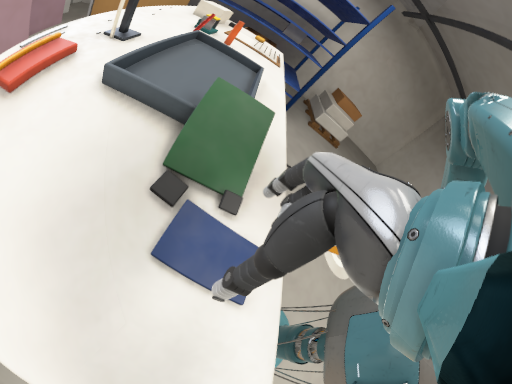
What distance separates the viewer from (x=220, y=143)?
0.953 ft

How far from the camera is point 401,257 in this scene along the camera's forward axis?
4.1cm

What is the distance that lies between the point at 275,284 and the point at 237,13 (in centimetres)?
467.9

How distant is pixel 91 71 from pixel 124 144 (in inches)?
8.85

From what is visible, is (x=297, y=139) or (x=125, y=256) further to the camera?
(x=297, y=139)

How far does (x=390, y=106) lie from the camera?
3.932 meters

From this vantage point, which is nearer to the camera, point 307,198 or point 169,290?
point 307,198

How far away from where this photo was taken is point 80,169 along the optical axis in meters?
0.174

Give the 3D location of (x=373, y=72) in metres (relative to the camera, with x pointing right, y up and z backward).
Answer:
(2.792, 2.840, -3.385)

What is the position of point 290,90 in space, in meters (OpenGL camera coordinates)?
(0.777, 2.286, -3.901)

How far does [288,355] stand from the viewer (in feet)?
1.705

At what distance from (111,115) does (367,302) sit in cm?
66.4

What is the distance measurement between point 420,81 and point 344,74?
223.6 cm

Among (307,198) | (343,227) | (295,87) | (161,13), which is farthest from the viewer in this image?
(295,87)

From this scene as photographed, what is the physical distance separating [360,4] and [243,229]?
4904 mm

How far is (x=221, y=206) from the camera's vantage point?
0.892 ft

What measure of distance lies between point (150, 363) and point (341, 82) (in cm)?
509.0

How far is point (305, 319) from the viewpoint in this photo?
1283 millimetres

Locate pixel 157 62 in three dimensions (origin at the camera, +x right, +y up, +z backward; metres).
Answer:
(-0.232, 0.305, -0.342)

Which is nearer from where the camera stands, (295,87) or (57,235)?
(57,235)

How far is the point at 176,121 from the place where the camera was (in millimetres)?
310

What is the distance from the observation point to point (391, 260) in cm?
4.6

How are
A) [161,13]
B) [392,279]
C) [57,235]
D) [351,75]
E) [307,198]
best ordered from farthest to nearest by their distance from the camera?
[351,75] > [161,13] > [57,235] > [307,198] > [392,279]
